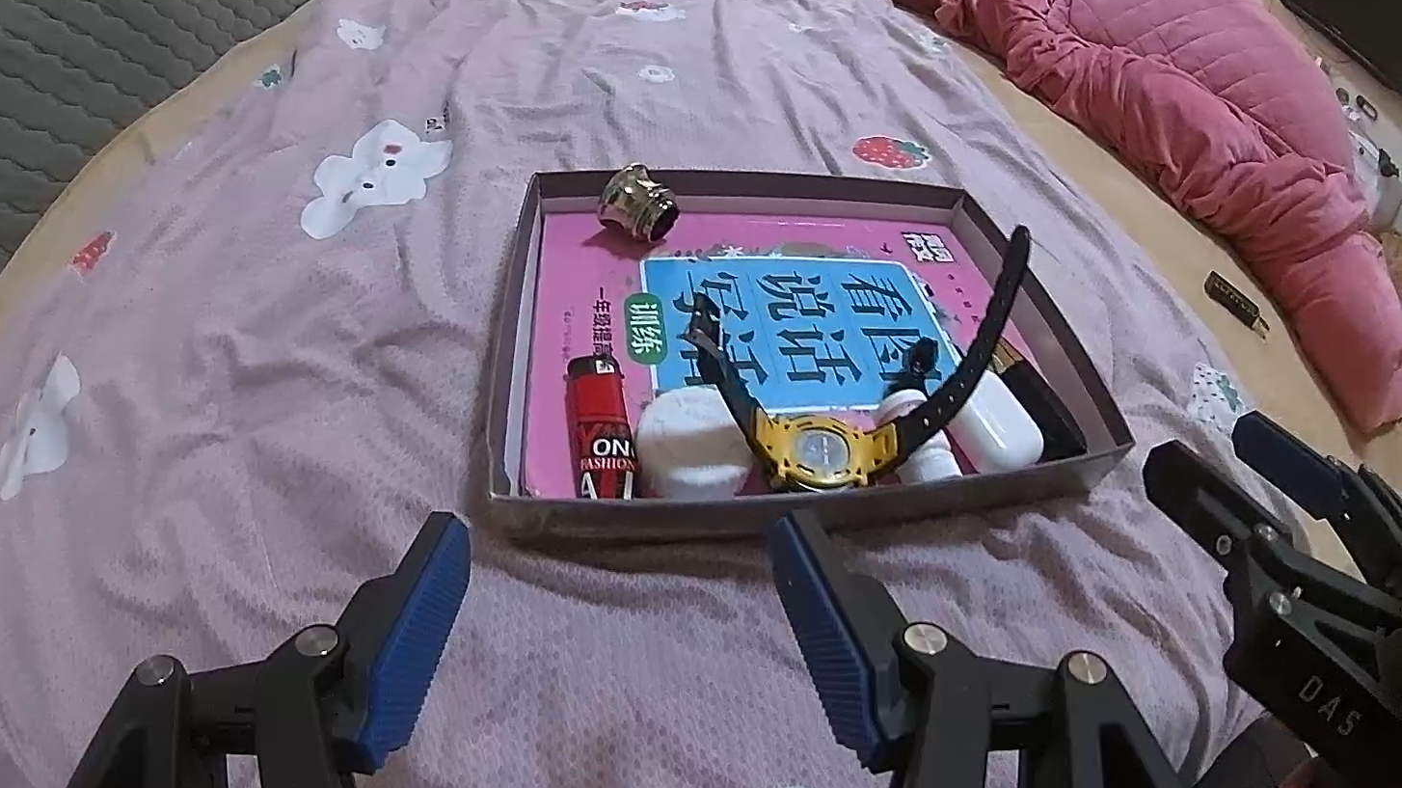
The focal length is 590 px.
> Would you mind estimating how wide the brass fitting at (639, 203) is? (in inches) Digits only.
1.7
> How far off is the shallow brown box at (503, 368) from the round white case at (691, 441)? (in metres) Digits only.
0.084
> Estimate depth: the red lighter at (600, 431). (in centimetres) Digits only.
23.7
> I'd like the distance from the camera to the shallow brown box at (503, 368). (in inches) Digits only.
9.7
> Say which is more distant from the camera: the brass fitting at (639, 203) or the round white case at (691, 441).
brass fitting
